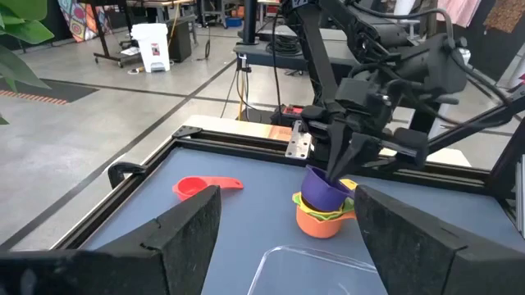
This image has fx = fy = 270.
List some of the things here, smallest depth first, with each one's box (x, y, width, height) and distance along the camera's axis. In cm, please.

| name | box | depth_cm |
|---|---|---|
| clear plastic container | [248, 246, 139, 49] | 39.2 |
| orange measuring cup | [296, 206, 60, 32] | 42.5 |
| white trash bin | [131, 23, 39, 50] | 363.2 |

